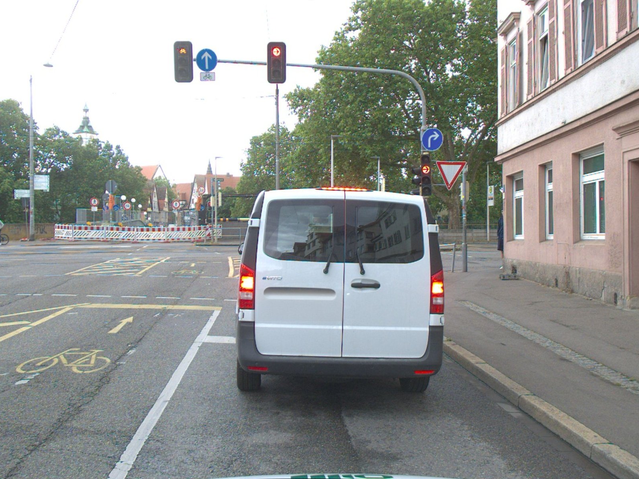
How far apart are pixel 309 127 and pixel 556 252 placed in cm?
3012

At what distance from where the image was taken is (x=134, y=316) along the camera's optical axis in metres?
10.7

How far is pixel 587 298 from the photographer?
13.0 m

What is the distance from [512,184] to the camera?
62.7 ft

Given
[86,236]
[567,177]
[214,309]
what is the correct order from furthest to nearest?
1. [86,236]
2. [567,177]
3. [214,309]

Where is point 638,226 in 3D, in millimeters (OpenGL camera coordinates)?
(5632, 218, -11496)

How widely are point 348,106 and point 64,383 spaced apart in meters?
40.8

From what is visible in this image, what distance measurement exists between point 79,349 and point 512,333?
19.4ft

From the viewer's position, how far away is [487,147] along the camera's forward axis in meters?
49.8

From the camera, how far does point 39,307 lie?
37.6 ft

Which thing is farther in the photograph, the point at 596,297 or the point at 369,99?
the point at 369,99

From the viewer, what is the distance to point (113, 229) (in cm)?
4547

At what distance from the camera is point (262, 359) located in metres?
5.35

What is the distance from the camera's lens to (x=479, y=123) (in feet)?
163

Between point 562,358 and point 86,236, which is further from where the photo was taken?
point 86,236

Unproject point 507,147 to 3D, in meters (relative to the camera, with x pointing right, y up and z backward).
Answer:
(5.51, 2.56, -18.96)

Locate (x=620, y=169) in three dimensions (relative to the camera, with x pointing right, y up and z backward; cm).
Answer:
(554, 123, -1196)

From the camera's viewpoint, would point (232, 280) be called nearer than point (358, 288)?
No

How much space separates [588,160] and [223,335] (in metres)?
9.23

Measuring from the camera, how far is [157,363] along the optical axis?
727 cm

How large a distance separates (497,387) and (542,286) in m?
9.37

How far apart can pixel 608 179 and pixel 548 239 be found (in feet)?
13.3

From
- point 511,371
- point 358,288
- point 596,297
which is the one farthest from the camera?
point 596,297
